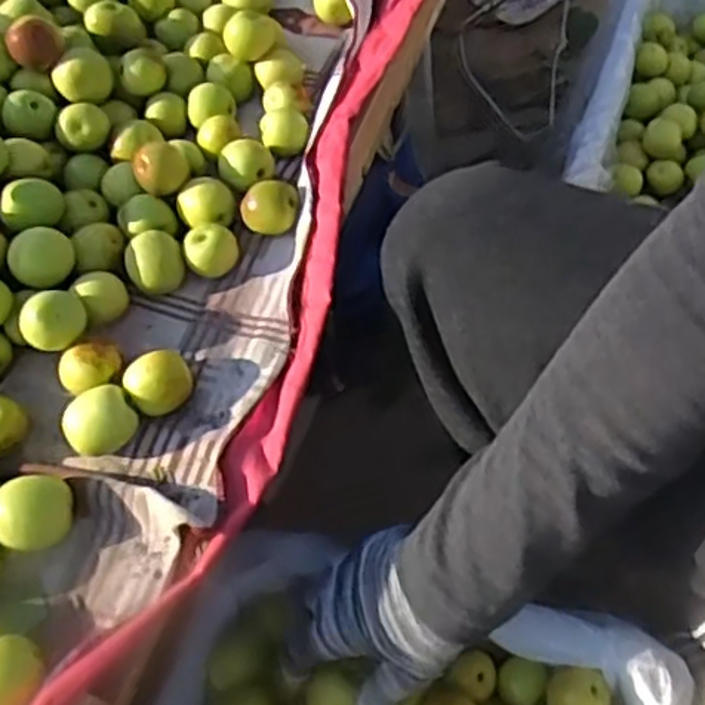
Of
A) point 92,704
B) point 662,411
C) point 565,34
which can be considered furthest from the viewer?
point 565,34

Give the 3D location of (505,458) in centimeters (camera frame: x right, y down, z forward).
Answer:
(7.4, 4.9, 41.0)

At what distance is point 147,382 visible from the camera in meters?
0.457

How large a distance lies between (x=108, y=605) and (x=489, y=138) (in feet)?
2.607

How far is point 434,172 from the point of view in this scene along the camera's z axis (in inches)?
40.81

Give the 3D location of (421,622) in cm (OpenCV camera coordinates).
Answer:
(3.5, 12.9, 43.2)

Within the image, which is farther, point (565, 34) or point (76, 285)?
point (565, 34)

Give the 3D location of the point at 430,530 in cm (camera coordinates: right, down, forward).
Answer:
(4.0, 8.7, 43.8)

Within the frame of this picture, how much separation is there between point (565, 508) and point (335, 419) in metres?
0.455

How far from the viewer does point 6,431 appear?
456 mm

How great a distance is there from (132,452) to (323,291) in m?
0.130

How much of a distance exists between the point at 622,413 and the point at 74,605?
0.266 metres

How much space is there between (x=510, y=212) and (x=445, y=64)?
71.4 cm

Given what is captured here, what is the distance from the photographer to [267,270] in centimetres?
51.4

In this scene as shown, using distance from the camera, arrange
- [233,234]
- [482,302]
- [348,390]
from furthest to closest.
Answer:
[348,390], [233,234], [482,302]

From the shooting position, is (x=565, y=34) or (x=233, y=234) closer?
(x=233, y=234)

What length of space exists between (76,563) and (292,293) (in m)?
0.174

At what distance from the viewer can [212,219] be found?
52.3 cm

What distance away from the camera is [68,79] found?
55.5 cm

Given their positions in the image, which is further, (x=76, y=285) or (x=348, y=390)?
(x=348, y=390)

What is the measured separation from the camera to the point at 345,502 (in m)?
0.815

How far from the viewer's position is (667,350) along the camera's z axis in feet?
1.155

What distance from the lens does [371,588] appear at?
17.87 inches
